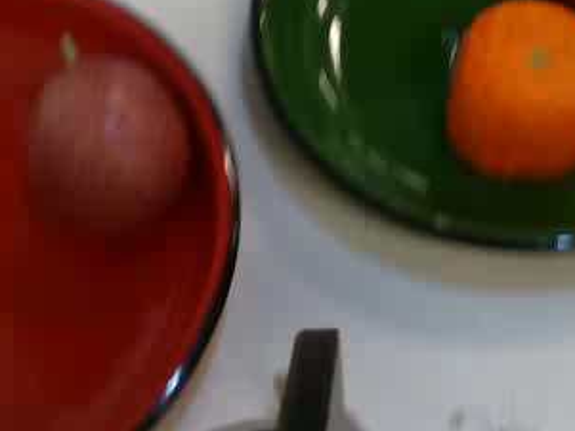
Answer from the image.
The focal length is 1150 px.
(1) distance from camera to the point at (270, 14)?
Solution: ~48.1 centimetres.
(2) Tell me the distance from the viewpoint to the point at (438, 224).
Solution: ~43.2 centimetres.
(3) Between the point at (511, 136) and the point at (270, 14), what's the distance?
Solution: ~11.6 centimetres.
(4) What is the direct line distance between the point at (438, 224) and the point at (323, 61)?
Solution: ~10.3 centimetres.
(5) Tell me how far it is between the point at (465, 225) and the point at (373, 155).
Solution: ~6.0 centimetres.
(6) From where this photo was taken, how far away is the point at (465, 225)?
Solution: ~43.0 centimetres.
(7) Where along the depth axis is the point at (511, 136), counting from the camera?
Solution: ~43.7 centimetres.
(8) Quick one: depth of the point at (56, 23)?
Solution: ~48.7 centimetres.
